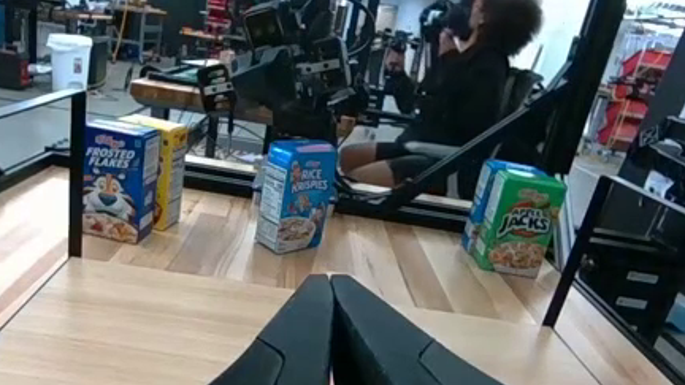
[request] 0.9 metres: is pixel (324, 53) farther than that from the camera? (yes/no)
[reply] No.
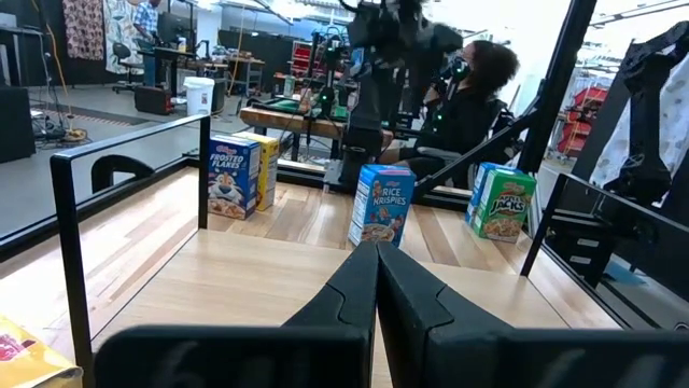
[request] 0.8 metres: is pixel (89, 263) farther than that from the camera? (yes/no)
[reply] No.
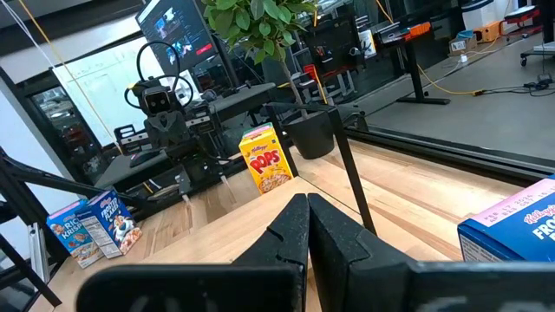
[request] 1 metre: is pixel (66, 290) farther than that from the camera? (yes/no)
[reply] No.
